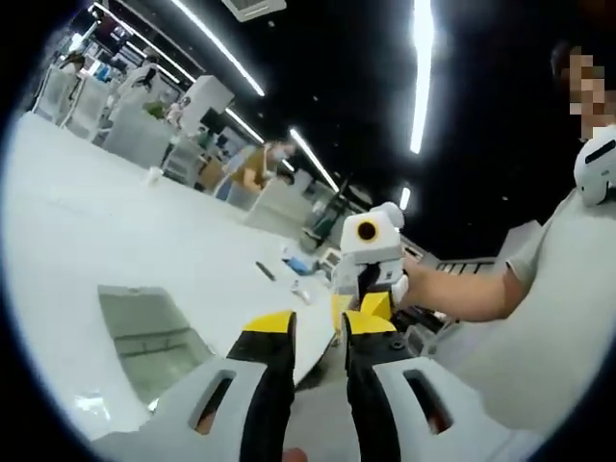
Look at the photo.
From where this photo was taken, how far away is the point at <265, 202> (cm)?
129.7 cm

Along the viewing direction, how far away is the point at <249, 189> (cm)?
160.5 cm

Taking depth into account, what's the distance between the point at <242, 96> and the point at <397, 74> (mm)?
4037 mm

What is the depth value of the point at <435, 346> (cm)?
172.6 cm

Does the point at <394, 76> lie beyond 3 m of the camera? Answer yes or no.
No

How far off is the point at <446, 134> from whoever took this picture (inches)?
91.9 in

